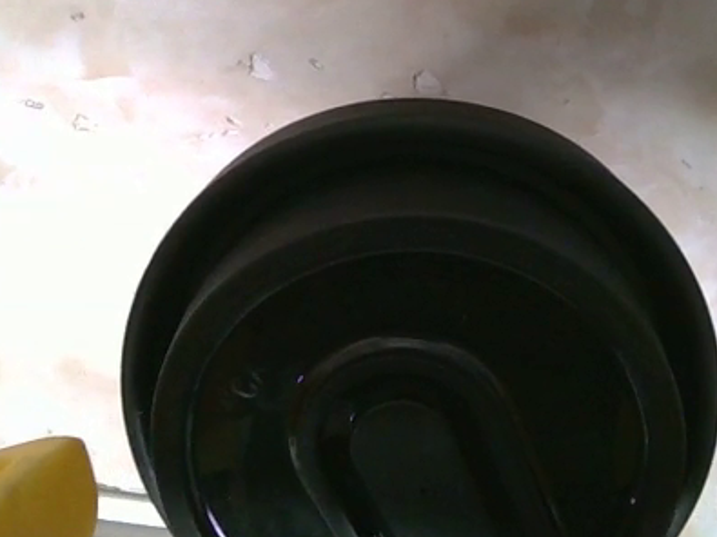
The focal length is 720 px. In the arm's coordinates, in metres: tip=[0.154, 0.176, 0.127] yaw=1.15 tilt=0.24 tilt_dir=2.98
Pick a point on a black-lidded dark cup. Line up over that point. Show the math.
Black-lidded dark cup: at (423, 378)
Spot straight below the gripper: (410, 471)
Error right in the picture ≈ 0.001 m
Error up in the picture ≈ 0.014 m
Picture right, in the arm's axes = (cos(yaw), sin(yaw)) = (cos(1.15), sin(1.15)) = (0.408, 0.913)
Picture up, in the arm's axes = (-sin(yaw), cos(yaw)) = (-0.913, 0.408)
Move = error right × picture right + error up × picture up = 0.001 × (0.408, 0.913) + 0.014 × (-0.913, 0.408) = (-0.012, 0.007) m
Target = tip + move = (0.154, 0.176) + (-0.012, 0.007) = (0.142, 0.183) m
Length of the move = √((-0.012)² + 0.007²) = 0.014 m
Lined up before the move (within 0.02 m)? 0.014 < 0.02, so yes
